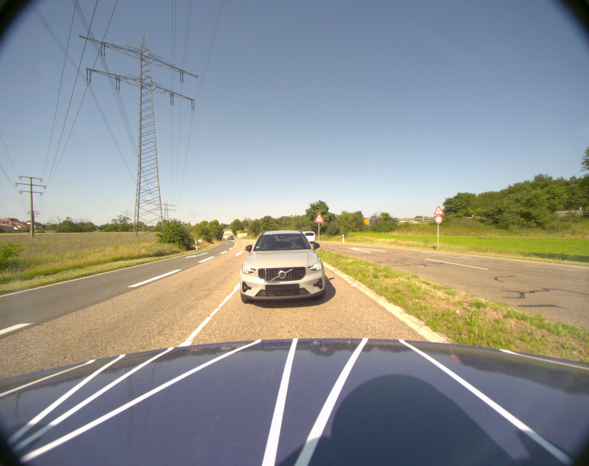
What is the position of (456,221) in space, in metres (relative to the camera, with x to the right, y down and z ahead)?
(41.34, -3.66, 53.09)

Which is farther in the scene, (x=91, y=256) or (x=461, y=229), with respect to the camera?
(x=461, y=229)

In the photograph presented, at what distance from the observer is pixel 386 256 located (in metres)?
13.3

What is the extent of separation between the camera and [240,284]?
13.5 feet

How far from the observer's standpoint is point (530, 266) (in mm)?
8437

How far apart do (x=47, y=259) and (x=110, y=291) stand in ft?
35.1

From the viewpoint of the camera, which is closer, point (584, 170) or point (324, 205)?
point (584, 170)

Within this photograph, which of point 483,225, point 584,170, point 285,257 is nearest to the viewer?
point 285,257

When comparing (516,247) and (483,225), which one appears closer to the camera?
(516,247)

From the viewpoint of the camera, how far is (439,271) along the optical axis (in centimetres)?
809

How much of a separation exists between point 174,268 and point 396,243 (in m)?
21.3

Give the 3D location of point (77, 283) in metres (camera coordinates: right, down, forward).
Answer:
(-8.48, 1.88, 8.04)

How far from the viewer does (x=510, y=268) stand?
8.14 metres

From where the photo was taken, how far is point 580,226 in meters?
35.1

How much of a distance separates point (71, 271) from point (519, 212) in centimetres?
6321

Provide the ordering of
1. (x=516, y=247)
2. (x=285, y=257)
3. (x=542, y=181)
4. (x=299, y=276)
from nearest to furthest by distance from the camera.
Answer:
(x=299, y=276) < (x=285, y=257) < (x=516, y=247) < (x=542, y=181)

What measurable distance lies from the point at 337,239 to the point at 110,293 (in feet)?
111

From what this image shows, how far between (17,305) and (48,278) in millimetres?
4923

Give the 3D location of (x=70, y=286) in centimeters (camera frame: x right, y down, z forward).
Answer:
(-831, 189, 763)

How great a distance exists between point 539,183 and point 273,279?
98.3 metres

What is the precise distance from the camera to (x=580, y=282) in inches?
232

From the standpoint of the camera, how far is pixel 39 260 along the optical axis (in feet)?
37.7

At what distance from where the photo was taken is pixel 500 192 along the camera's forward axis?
71742 mm
